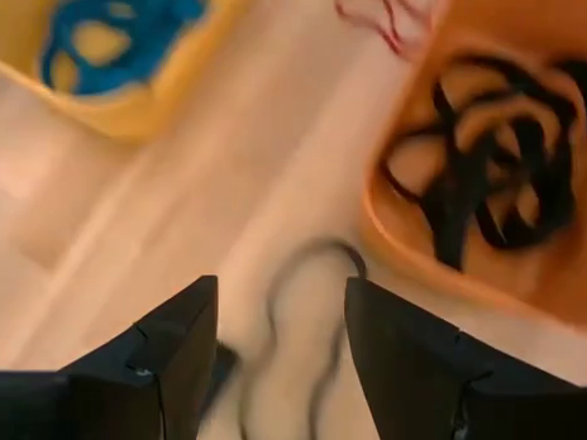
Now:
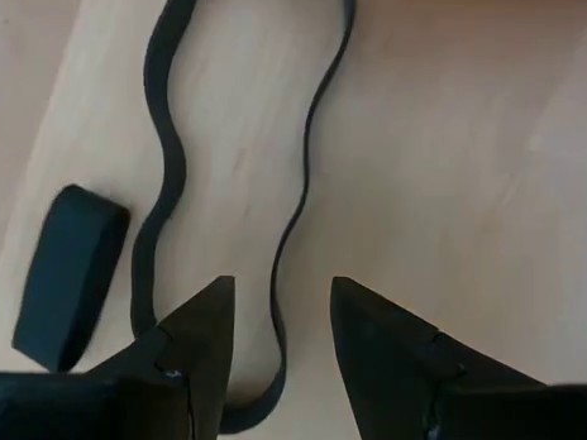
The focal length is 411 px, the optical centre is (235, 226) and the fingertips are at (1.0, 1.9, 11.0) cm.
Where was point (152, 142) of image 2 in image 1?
[261, 323]
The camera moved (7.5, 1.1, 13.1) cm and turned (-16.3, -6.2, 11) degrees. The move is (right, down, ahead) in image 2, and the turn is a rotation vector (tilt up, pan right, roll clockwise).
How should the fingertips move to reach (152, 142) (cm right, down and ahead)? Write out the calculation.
Same point in image 1: (261, 323)
Lens distortion: small
Without the rotation = (261, 323) rotated by (16.3, 6.2, -11) degrees = (312, 195)
Disparity in x = 312 - 152 = 160 px
Pixels from centre = 312 - 235 = 77 px
Depth = (focal length × move right - pixels from centre × move ahead) / disparity = (411 × 7.5 - 77 × 13.1) / 160 = (3082.5 - 1008.7) / 160 = 2073.8 / 160 = 13.0 cm
Right of the camera = (x - centre x) × depth / focal length = (152 - 235) × 13.0 / 411 = -2.6 cm
Down from the camera = (y - centre y) × depth / focal length = (142 - 226) × 13.0 / 411 = -2.7 cm
From the fingertips = (right, down, depth) - fingertips = (-2.6, -2.7, 13.0) - (1.0, 1.9, 11.0) = (-3.6, -4.6, 2.0) cm
Would the fingertips close on that exact spot? no
